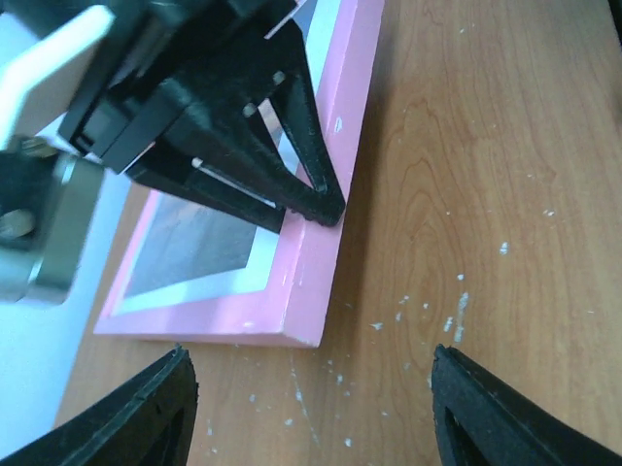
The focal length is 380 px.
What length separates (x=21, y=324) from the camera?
22.37 inches

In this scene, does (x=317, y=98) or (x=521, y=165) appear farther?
(x=521, y=165)

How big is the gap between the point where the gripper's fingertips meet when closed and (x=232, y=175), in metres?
0.07

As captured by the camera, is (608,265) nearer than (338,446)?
Yes

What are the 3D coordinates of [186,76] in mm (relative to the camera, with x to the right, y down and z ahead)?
(-33, -43, 104)

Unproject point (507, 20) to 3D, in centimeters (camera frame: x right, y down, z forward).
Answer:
(15.8, -16.8, 29.6)

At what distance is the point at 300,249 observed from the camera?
0.15 metres

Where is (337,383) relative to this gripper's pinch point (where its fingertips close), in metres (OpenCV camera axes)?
(0.021, 0.075, 0.183)

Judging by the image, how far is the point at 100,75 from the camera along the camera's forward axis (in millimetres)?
109

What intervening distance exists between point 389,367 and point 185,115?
214mm

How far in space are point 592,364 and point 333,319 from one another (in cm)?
16.6

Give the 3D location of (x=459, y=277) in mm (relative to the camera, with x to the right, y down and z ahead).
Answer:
(99, 28, 249)

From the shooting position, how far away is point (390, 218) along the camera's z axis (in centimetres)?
30.1

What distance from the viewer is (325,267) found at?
0.16 meters

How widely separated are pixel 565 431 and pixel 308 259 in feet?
0.35

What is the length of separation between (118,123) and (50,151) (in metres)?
0.04

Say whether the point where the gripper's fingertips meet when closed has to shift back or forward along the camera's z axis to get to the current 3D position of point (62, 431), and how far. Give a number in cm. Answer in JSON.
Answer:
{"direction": "back", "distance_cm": 3.8}

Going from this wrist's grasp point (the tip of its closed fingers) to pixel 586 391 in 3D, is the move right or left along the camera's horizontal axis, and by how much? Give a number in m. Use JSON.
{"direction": "right", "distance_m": 0.137}

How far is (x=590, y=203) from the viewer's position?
215mm

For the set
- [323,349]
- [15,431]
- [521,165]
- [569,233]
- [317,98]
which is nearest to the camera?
[317,98]

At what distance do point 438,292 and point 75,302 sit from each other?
612 mm

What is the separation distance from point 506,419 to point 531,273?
0.625ft

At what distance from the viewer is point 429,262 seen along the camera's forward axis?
26.6 centimetres

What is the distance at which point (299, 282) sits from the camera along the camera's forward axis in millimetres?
151

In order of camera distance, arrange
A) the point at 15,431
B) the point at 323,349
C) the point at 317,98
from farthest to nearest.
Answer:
1. the point at 15,431
2. the point at 323,349
3. the point at 317,98

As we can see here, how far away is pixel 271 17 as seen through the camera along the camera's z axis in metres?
0.13
